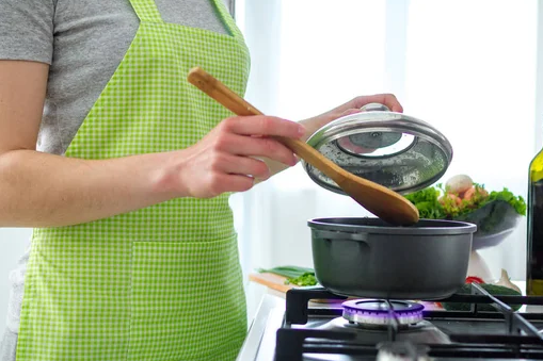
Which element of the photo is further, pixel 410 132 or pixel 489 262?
pixel 489 262

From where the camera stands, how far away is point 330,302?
1006mm

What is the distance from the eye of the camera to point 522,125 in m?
2.65

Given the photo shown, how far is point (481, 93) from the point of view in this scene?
2.66m

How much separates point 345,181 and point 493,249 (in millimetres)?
2089

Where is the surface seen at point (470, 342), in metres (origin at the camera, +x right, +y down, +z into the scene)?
(0.19, 0.16, 0.63)

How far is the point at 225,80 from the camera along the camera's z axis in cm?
102

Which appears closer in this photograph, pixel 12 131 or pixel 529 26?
pixel 12 131

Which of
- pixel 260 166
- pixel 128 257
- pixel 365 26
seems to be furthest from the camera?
pixel 365 26

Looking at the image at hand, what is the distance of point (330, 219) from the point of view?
89cm

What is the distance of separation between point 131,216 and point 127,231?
0.07ft

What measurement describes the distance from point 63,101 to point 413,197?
2.36 feet

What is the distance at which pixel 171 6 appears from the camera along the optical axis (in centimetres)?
99

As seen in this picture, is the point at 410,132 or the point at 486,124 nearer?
the point at 410,132

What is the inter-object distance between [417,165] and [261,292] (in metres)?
1.87

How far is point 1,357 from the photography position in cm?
91

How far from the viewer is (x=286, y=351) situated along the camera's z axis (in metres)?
0.63

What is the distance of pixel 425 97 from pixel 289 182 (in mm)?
656

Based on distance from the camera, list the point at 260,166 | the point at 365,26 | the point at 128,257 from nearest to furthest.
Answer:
the point at 260,166 < the point at 128,257 < the point at 365,26

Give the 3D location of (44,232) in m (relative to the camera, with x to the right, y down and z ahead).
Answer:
(-0.31, 0.07, 0.88)

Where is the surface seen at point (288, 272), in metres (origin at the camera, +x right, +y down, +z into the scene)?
(0.04, 0.19, 1.35)

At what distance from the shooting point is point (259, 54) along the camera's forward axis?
2.60 m

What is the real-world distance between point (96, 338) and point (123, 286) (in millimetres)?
74
